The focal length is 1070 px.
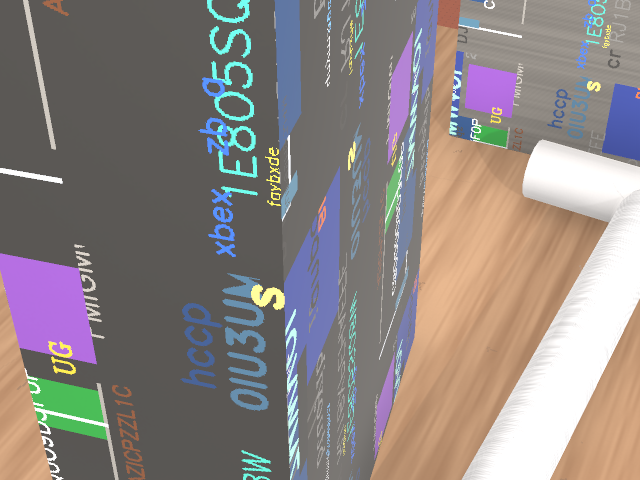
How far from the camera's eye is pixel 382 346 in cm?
34.0

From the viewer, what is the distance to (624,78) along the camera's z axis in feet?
1.556

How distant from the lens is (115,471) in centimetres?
25.5

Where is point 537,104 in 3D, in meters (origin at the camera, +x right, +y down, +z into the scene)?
(0.101, -0.063, 0.500)

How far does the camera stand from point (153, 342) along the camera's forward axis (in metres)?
0.223

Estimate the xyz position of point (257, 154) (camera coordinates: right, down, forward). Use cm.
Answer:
(-1.1, -1.5, 18.5)

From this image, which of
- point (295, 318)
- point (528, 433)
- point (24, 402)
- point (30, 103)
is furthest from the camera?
point (24, 402)

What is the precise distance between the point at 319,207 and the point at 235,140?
4.0 cm

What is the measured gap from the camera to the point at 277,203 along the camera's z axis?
0.190 meters

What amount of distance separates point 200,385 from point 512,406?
0.163 meters

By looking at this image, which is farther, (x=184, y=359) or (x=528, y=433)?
(x=528, y=433)

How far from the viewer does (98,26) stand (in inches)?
7.00

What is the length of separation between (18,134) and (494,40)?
1.082ft

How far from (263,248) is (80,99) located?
0.138 ft

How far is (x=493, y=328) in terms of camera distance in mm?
424

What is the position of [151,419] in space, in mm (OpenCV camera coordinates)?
(-38, 40, 239)

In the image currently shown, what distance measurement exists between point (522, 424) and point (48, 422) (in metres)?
0.166

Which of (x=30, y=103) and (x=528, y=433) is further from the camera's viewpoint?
(x=528, y=433)

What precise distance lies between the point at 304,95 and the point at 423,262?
0.269 m

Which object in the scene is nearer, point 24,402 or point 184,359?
point 184,359

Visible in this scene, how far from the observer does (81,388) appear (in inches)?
9.42

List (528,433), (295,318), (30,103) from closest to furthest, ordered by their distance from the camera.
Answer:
(30,103), (295,318), (528,433)

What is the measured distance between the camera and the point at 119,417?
0.793ft
